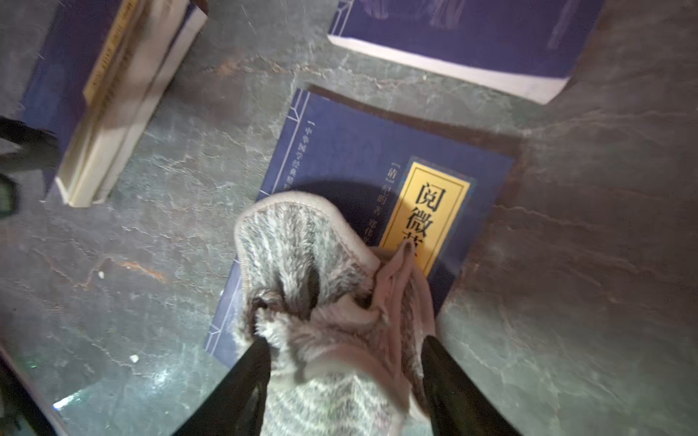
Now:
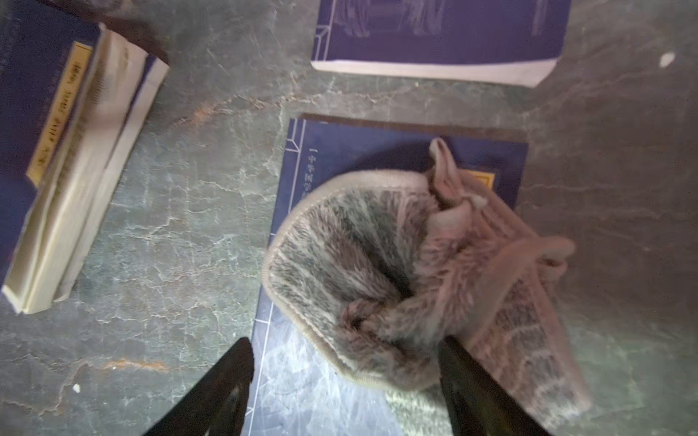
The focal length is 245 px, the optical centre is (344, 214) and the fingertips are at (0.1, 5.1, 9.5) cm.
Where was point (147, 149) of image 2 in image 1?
[178, 91]
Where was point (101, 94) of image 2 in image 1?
[145, 32]
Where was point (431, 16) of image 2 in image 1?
[451, 9]
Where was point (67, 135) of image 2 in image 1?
[114, 64]
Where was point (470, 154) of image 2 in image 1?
[455, 159]
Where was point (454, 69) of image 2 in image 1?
[461, 69]
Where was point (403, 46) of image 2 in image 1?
[416, 35]
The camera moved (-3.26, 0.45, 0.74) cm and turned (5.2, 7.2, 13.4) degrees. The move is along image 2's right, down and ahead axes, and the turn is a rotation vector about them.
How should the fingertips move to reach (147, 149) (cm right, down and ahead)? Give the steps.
Same point in image 1: (178, 91)
Lens distortion: small
With the camera's turn undone = (178, 91) rotated by (-5.2, -7.2, -13.4) degrees = (112, 154)
Disparity in x = 112 - 147 = -35 px
Pixels from centre = 112 - 344 = -232 px
Depth = (focal length * move right - pixels from centre * move ahead) / disparity = (245 * (-3.26) - (-232) * 0.74) / (-35) = (-798.7 - (-171.68)) / (-35) = -627.02 / (-35) = 17.9 cm
Right of the camera ≈ -14.4 cm
Down from the camera ≈ -4.4 cm
Offset = (right, down, depth) - fingertips = (-14.4, -4.4, 17.9) - (0.1, 5.1, 9.5) = (-14.5, -9.5, 8.4) cm
Between the fingers? no
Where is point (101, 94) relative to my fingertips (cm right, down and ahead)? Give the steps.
Same point in image 1: (145, 32)
Lens distortion: small
With the camera's turn undone = (145, 32) rotated by (-5.2, -7.2, -13.4) degrees = (63, 101)
Disparity in x = 63 - 101 = -38 px
Pixels from centre = 63 - 344 = -281 px
Depth = (focal length * move right - pixels from centre * move ahead) / disparity = (245 * (-3.26) - (-281) * 0.74) / (-38) = (-798.7 - (-207.94)) / (-38) = -590.76 / (-38) = 15.5 cm
Right of the camera ≈ -15.4 cm
Down from the camera ≈ -7.2 cm
Offset = (right, down, depth) - fingertips = (-15.4, -7.2, 15.5) - (0.1, 5.1, 9.5) = (-15.5, -12.3, 6.0) cm
Between the fingers? no
